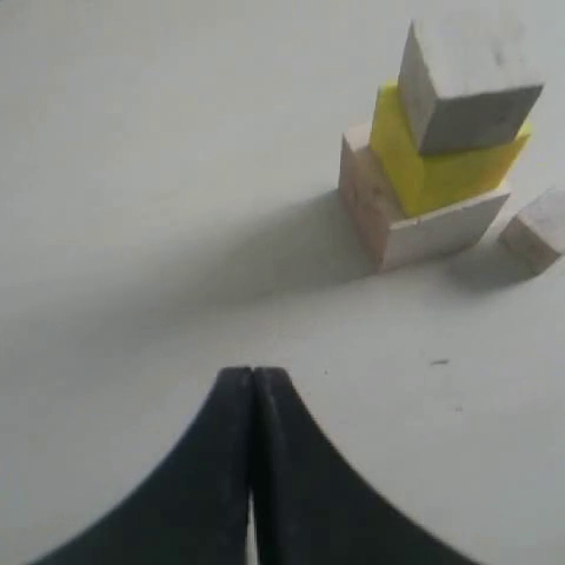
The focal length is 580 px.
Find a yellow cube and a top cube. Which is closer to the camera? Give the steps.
Yellow cube: at (431, 183), depth ≈ 31.9 cm
Top cube: at (470, 87), depth ≈ 26.0 cm
Comparison: 26.0 < 31.9
Answer: top cube
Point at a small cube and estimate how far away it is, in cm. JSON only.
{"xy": [553, 224], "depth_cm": 38.7}
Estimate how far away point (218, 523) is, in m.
0.066
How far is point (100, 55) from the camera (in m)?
0.532
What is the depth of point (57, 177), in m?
0.485
